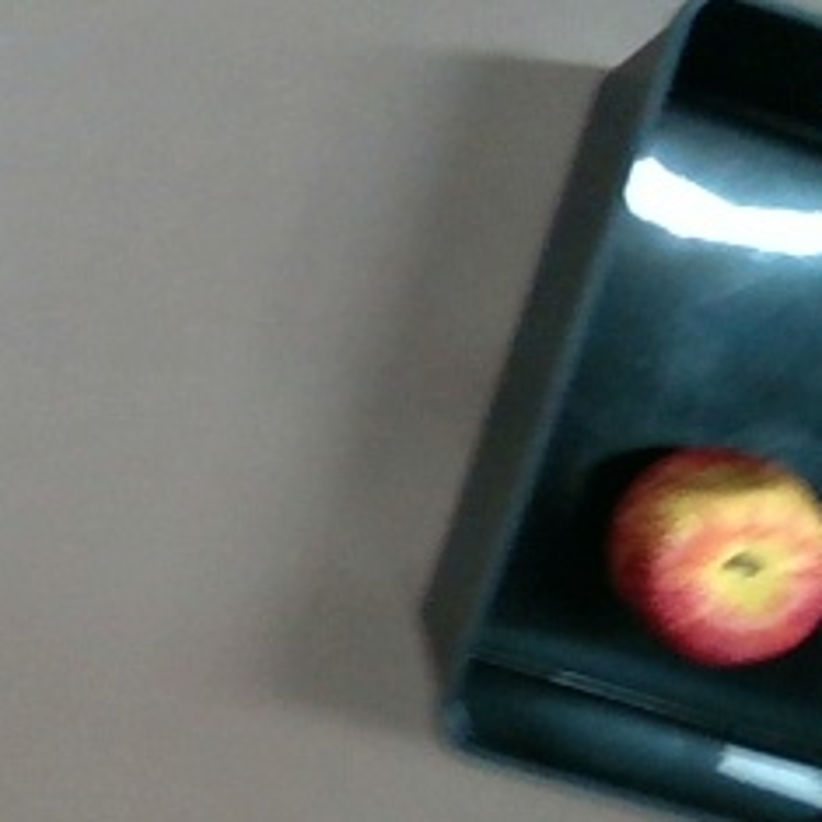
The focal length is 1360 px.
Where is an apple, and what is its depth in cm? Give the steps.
Position in the image: (725, 543)
Edge pixels: (644, 471), (807, 634)
Span in the image = sqrt((807 - 644)^2 + (634 - 471)^2) = 231 px
Physical span: about 7.5 cm
Depth = focal length * physical span / span in the image = 1360 * 7.5 / 231 = 44.2 cm
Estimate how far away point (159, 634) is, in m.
0.517
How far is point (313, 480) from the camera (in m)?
0.509
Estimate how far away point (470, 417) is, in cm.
50.6
